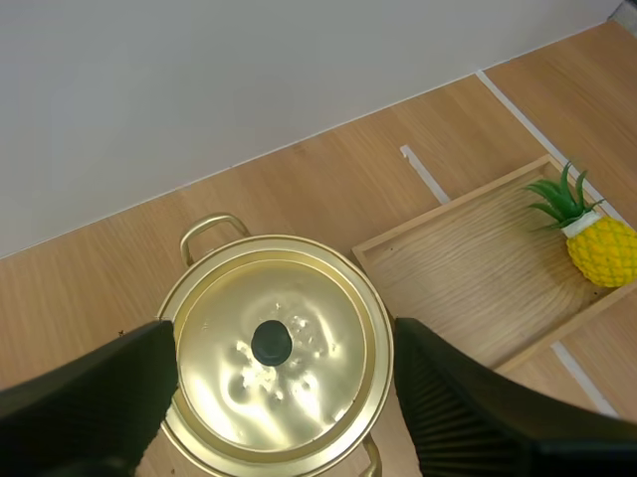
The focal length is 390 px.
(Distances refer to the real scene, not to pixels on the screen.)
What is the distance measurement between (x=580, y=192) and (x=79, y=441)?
0.424m

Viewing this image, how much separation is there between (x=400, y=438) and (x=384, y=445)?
15mm

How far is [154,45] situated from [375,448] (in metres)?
0.300

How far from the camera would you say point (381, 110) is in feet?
1.547

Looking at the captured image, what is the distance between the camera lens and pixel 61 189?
321 mm

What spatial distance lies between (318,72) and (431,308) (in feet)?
0.801

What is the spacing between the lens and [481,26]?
424 millimetres

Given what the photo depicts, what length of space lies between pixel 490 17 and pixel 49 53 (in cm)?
41.4

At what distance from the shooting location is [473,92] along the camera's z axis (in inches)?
19.56

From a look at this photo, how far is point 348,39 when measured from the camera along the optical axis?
0.339 meters

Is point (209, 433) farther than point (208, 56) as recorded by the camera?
No

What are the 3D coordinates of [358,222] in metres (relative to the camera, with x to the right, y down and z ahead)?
(0.034, -0.016, 0.404)

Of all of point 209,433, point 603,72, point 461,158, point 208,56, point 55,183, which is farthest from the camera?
point 603,72

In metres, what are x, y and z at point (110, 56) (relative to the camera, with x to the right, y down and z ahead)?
(-0.137, -0.116, 0.244)

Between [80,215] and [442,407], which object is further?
[80,215]

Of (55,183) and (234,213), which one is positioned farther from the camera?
(234,213)

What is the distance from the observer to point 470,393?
0.069 m

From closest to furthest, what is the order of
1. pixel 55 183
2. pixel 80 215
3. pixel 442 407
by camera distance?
pixel 442 407 → pixel 55 183 → pixel 80 215

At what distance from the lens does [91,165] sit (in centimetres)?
31.5

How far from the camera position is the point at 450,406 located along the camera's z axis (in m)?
0.074

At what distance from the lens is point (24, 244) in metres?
0.357

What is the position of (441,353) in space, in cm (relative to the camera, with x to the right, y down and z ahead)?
(2.6, 2.6, 8.6)

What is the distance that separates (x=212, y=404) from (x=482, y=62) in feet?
1.642
